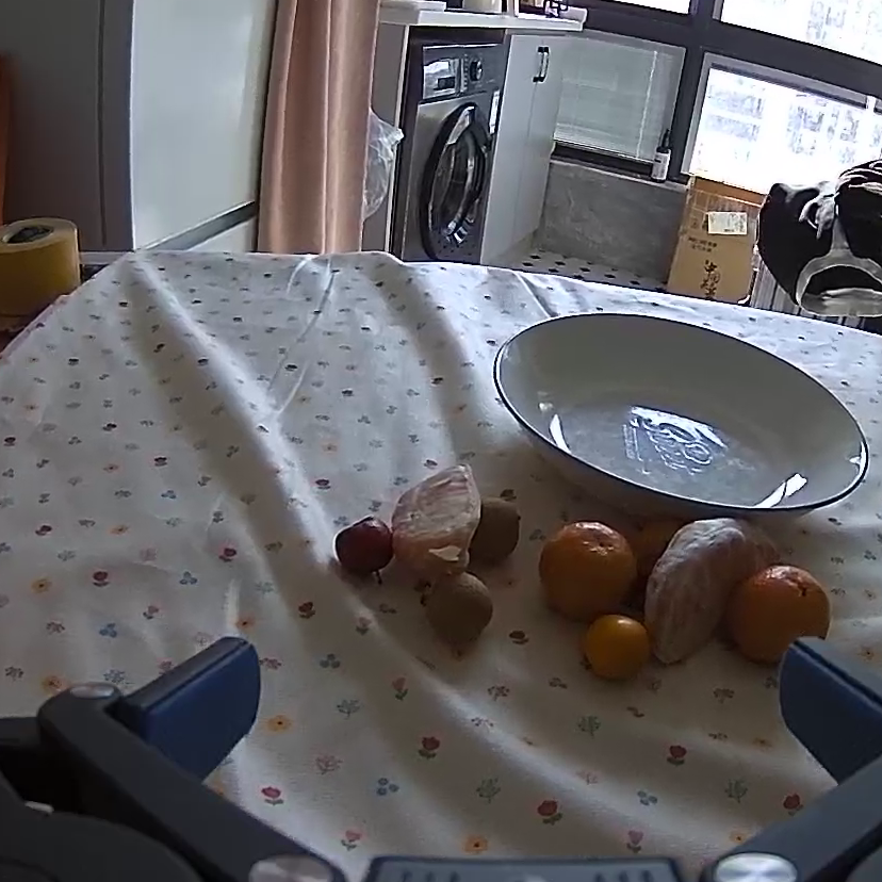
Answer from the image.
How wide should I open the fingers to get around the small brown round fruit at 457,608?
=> approximately 2.5 centimetres
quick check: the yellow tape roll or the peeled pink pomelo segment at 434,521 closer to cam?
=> the peeled pink pomelo segment
